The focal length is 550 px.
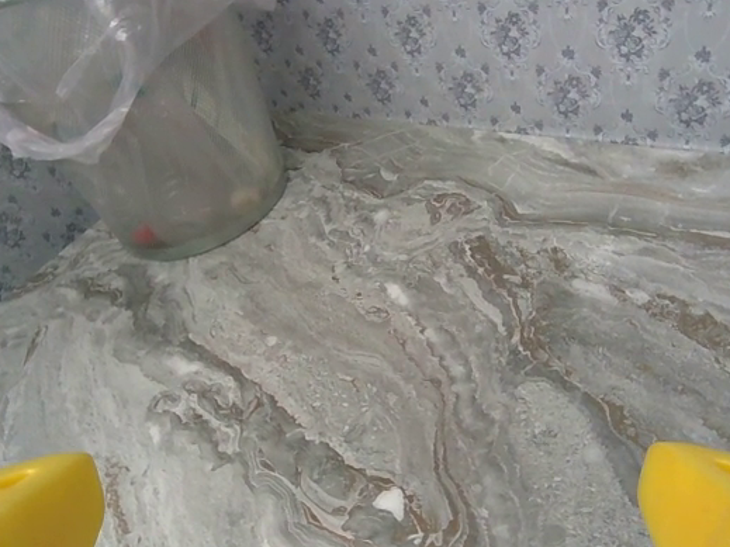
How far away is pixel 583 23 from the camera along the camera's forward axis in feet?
1.659

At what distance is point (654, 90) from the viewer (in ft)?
1.685

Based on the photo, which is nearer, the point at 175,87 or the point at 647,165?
the point at 175,87

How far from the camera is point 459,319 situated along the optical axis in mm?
436

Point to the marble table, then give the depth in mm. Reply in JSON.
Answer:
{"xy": [476, 350], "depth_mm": 411}

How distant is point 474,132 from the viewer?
2.033 ft

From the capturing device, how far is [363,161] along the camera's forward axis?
636mm

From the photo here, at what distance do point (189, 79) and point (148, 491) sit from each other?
0.334 metres

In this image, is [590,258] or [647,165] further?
[647,165]

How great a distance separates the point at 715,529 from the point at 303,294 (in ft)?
1.438

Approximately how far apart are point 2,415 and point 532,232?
49.9 cm

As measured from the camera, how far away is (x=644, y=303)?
1.322ft

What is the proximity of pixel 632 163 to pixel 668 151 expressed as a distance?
37 millimetres

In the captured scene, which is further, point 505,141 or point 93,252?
point 93,252

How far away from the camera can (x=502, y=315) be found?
1.402ft

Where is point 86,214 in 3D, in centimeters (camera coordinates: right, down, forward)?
(-38.3, -8.1, 75.0)

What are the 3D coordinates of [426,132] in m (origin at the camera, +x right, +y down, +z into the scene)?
(0.073, -0.166, 0.644)

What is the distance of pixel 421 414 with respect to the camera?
0.385 m
